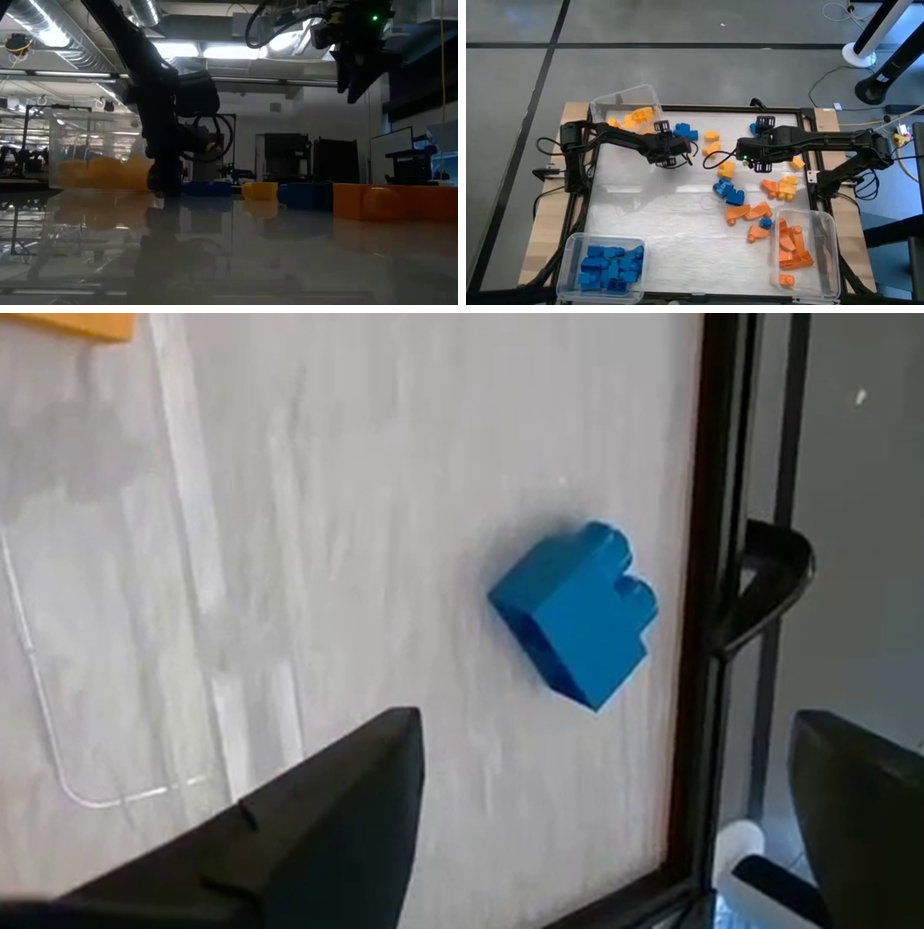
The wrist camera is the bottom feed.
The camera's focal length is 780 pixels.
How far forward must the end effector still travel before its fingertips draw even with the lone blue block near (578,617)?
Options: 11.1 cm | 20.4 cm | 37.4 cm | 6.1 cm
20.4 cm
